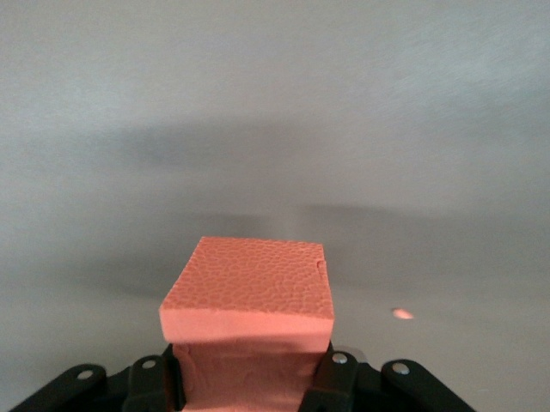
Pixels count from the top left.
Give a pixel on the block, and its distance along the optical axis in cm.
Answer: (249, 300), 11 cm
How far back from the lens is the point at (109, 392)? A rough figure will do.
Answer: approximately 11 cm
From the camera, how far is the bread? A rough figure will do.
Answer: no bread in view
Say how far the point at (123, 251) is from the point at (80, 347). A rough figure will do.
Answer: approximately 11 cm
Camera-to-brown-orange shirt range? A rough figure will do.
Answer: not in this picture
